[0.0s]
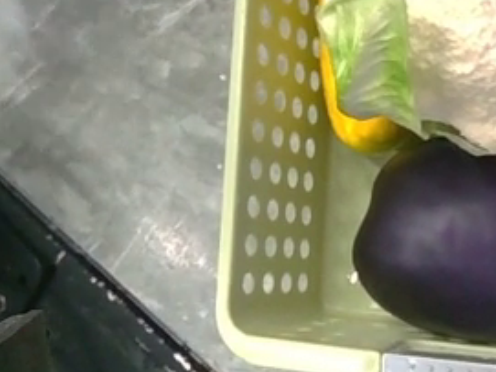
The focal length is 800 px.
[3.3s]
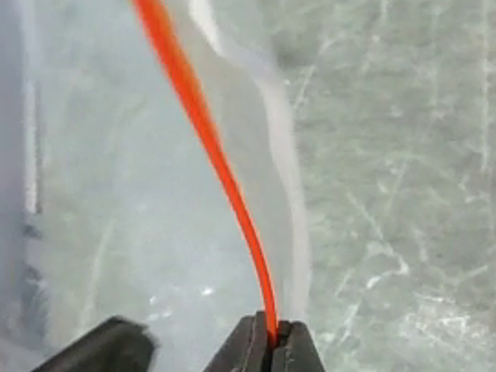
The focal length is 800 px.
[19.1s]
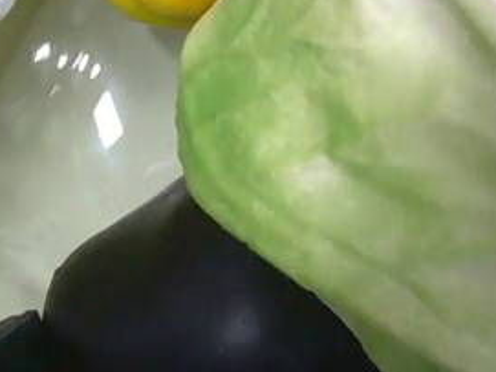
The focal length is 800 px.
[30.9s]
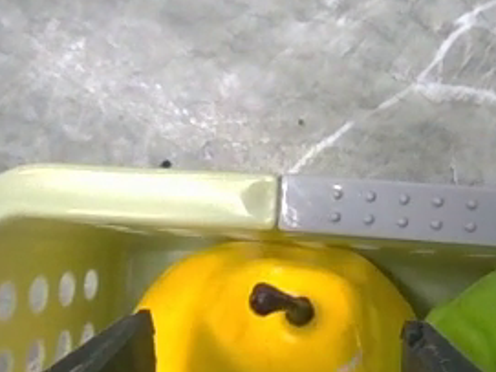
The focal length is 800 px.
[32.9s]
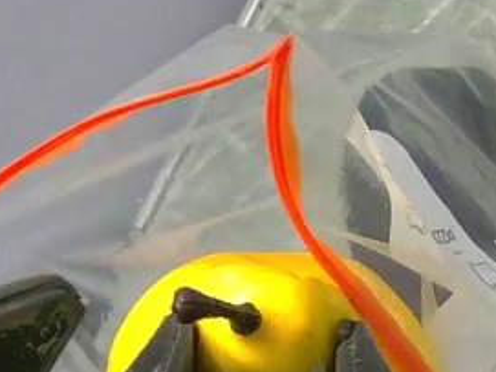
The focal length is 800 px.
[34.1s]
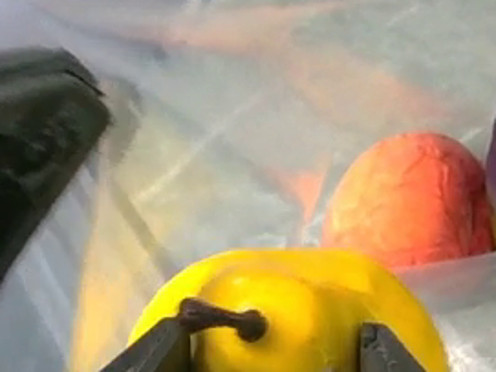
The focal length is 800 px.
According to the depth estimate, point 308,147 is 38.3 cm from the camera.
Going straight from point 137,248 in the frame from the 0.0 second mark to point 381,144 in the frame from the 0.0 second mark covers 15.3 cm.
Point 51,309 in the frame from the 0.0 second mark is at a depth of 43.7 cm.
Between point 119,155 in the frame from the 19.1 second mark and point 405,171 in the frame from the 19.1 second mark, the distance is 12.5 cm.
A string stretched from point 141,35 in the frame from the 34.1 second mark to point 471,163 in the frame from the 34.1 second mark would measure 26.2 cm.
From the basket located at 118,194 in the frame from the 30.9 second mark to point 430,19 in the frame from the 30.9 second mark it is 11.9 cm.
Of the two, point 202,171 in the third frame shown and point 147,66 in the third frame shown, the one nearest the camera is point 202,171 in the third frame shown.
